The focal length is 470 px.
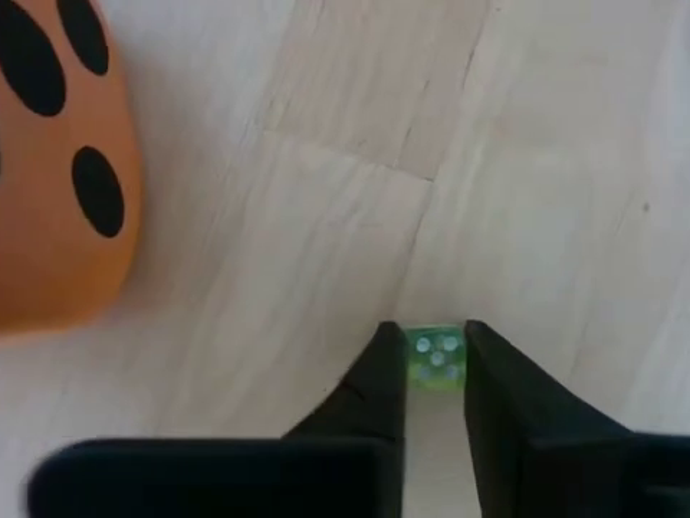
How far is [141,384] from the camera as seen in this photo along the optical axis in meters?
0.10

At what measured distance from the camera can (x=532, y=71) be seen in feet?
0.33

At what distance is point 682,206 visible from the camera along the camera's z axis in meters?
0.10

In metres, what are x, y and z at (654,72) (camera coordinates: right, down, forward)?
(0.070, -0.042, 0.101)

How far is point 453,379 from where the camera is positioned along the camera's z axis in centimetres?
8.6

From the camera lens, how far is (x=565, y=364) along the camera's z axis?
0.10 meters

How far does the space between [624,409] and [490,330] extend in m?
0.04

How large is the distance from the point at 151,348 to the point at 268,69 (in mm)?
63

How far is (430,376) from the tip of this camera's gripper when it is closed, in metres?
0.01

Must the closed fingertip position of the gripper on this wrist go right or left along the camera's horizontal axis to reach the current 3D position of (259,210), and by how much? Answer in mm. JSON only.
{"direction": "left", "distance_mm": 35}

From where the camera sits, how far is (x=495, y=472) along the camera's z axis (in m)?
0.07

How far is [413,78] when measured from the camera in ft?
0.33

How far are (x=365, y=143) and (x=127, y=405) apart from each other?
73 mm

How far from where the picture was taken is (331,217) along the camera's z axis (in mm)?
99

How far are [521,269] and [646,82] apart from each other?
0.170 ft

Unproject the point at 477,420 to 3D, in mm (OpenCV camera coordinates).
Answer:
(22, 26, 74)

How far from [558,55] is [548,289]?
0.171 feet

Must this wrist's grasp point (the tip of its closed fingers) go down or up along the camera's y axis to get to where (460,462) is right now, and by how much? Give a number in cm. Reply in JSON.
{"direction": "down", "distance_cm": 2.3}

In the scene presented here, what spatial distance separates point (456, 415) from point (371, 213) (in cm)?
4.4

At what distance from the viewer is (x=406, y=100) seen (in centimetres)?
10.0

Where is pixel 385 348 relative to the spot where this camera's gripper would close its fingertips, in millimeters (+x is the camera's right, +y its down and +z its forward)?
(-10, -3, -19)

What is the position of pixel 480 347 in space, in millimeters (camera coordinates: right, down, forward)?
(26, 17, 86)
